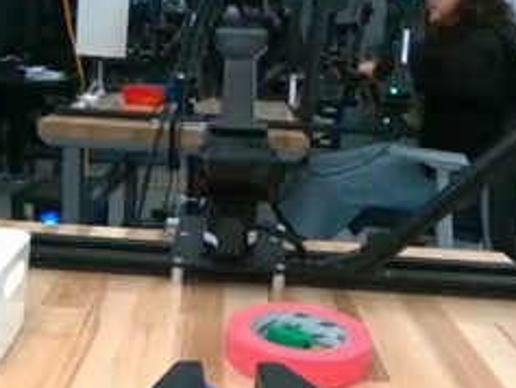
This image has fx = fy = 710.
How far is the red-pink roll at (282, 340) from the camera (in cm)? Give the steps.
Actual span ≈ 11.4 cm
Opposite edges: (228, 330), (371, 357)
Span in the image = √((371 − 228)² + (357 − 330)²) = 146 px
Distance from the camera = focal length × actual span ÷ span in the image = 710 × 11.4 ÷ 146 = 55.4 cm
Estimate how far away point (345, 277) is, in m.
0.756
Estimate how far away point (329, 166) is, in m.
2.345
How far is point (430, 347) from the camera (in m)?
0.618
